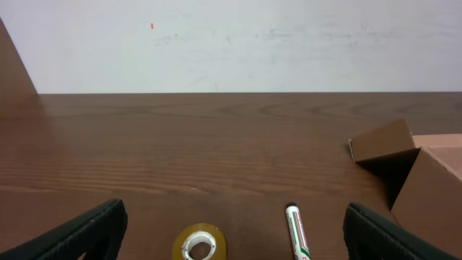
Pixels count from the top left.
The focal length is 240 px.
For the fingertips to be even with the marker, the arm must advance 13.4 centimeters.
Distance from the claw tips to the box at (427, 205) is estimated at 23.1 centimeters.
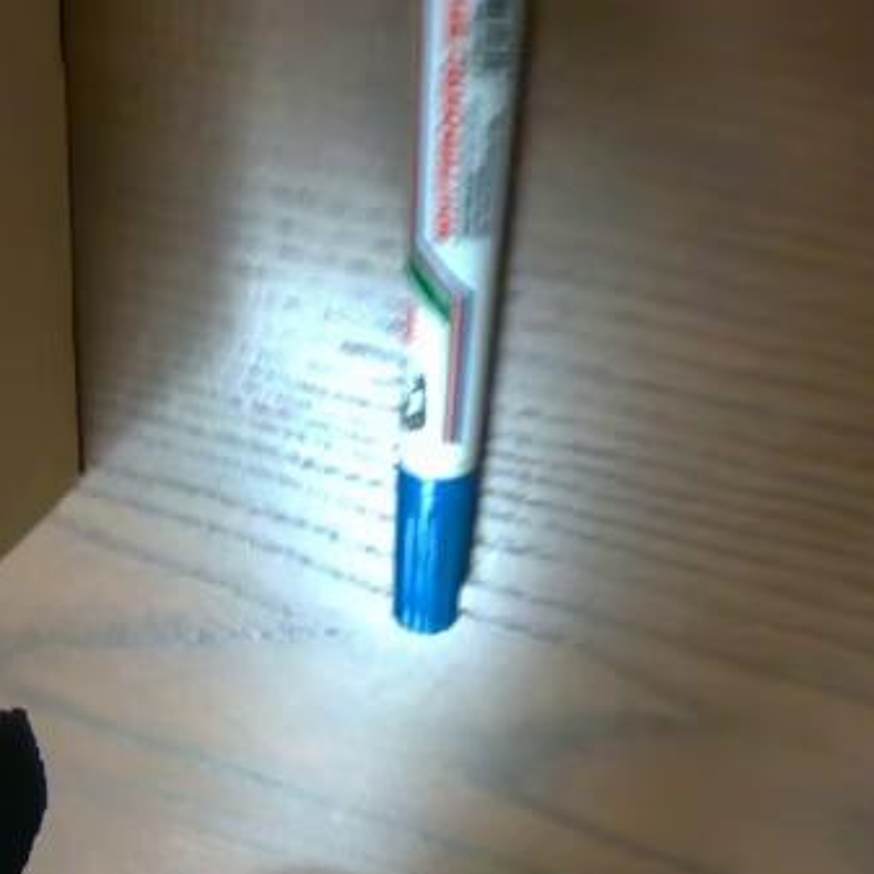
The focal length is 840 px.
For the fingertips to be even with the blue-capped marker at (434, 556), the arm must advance 6.7 centimeters.
